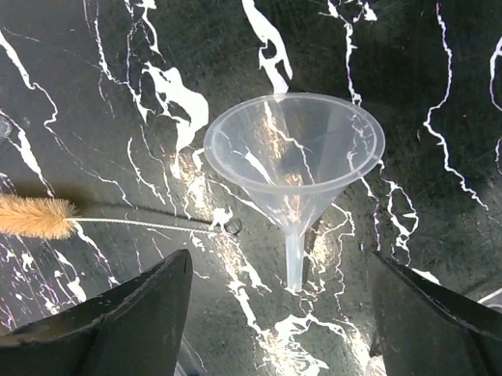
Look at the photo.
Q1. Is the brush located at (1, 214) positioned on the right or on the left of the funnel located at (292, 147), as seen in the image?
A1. Left.

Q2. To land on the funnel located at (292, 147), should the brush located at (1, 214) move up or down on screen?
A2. Up.

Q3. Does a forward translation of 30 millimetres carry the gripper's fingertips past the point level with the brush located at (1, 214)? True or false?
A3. False.

